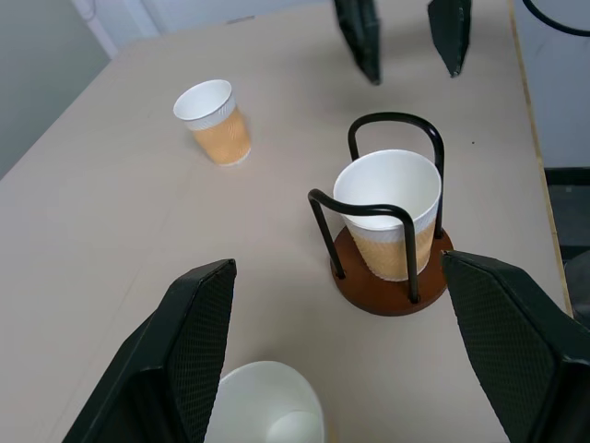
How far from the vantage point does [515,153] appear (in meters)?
0.336

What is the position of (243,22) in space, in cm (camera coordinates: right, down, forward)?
(-9.6, -37.5, 67.4)

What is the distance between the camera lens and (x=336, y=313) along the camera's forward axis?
0.295m

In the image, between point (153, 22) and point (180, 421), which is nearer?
point (180, 421)

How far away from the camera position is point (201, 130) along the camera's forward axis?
0.396 m

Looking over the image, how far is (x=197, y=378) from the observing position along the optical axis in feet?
0.237

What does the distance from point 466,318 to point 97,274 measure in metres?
0.402

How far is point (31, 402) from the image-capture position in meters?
0.326

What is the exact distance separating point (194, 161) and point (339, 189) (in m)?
0.275

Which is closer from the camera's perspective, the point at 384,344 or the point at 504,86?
the point at 384,344

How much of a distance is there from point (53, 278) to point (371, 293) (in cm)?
36.0

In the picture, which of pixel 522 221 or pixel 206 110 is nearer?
pixel 522 221

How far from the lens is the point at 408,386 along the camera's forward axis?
251mm

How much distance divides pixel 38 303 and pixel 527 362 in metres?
0.469

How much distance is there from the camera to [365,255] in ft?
0.884

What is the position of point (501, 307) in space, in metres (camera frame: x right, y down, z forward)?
(0.042, 0.017, 0.073)

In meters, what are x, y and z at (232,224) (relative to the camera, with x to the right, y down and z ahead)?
(-0.066, 0.002, 0.383)

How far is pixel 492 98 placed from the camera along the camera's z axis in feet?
1.254

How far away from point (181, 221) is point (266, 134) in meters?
0.150

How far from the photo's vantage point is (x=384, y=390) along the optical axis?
25.3 cm

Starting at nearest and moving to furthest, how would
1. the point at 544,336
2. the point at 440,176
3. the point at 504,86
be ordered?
1. the point at 544,336
2. the point at 440,176
3. the point at 504,86

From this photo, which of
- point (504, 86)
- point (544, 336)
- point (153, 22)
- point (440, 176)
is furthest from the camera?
point (153, 22)

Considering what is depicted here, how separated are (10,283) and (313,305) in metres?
0.377
